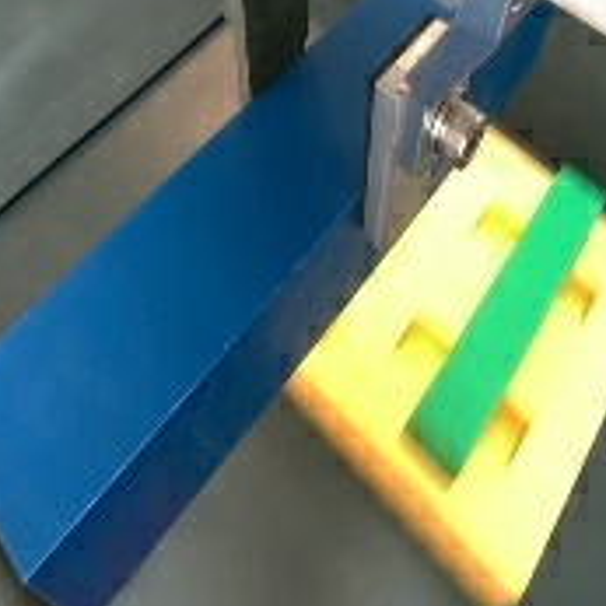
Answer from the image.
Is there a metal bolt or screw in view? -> Yes
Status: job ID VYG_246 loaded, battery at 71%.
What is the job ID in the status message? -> The job ID is VYG_246.
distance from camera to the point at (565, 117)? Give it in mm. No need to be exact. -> 481 mm
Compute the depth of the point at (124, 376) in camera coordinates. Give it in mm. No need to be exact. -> 108 mm
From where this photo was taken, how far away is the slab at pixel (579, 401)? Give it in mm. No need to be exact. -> 370 mm
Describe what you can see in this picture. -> A long blue bar runs diagonally across the view, with a metal bracket and a shiny bolt near its upper end. Beside it is a yellow board with rectangular recesses and a green strip set across it. The surfaces behind them are mostly grey.
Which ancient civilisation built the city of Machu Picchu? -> The Inca
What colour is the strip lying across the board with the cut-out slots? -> Green
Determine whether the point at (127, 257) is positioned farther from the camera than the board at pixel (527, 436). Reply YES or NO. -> NO
